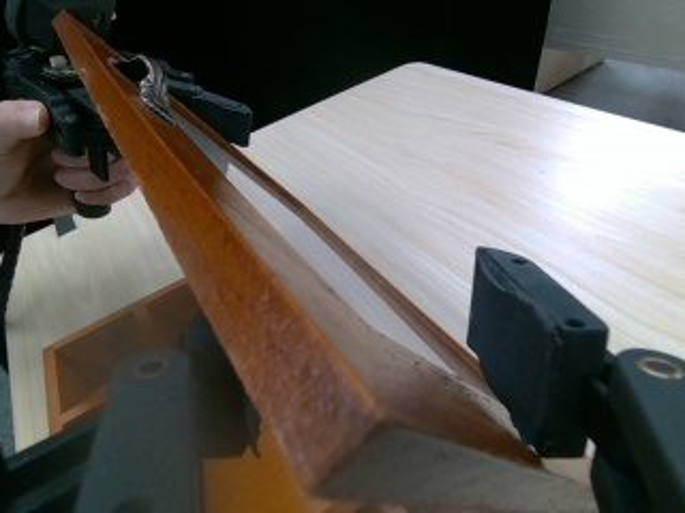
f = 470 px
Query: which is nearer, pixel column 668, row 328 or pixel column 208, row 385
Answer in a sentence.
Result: Checking pixel column 668, row 328 against pixel column 208, row 385, the one with less depth is pixel column 208, row 385.
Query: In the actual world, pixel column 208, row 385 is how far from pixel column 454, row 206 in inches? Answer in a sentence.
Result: Taking depth into account, pixel column 208, row 385 and pixel column 454, row 206 are 14.7 inches apart.
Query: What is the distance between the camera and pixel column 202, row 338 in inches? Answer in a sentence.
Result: Seen from the camera, pixel column 202, row 338 lies at a depth of 2.9 inches.
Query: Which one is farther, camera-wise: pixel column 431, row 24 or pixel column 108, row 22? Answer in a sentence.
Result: In this photo, of pixel column 431, row 24 and pixel column 108, row 22, the more distant one is pixel column 431, row 24.
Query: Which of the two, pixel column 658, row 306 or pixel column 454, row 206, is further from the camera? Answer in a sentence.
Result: Between pixel column 658, row 306 and pixel column 454, row 206, the greater distance from the camera belongs to pixel column 454, row 206.
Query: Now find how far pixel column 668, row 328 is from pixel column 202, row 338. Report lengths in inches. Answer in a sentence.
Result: As the crow flies, pixel column 202, row 338 to pixel column 668, row 328 is 12.3 inches.
